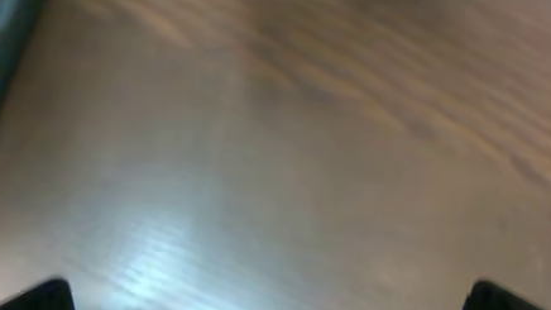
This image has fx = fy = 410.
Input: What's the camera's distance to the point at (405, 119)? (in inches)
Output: 12 inches
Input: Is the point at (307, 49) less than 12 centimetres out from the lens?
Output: no
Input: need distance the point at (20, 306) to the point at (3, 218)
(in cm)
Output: 25 centimetres
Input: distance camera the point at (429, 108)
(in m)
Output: 0.30 metres
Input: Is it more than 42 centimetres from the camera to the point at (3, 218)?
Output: no
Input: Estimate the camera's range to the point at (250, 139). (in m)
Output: 0.29 metres
